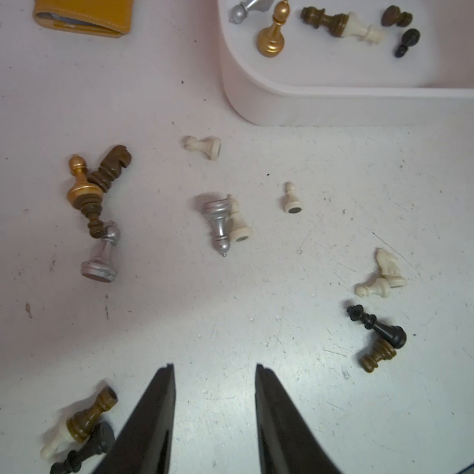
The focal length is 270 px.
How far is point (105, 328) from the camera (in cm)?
20.1
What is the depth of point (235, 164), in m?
0.232
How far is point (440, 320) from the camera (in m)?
0.234
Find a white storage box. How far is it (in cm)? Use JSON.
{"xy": [455, 70], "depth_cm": 26.9}
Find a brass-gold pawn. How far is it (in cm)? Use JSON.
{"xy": [383, 351], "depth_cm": 21.1}
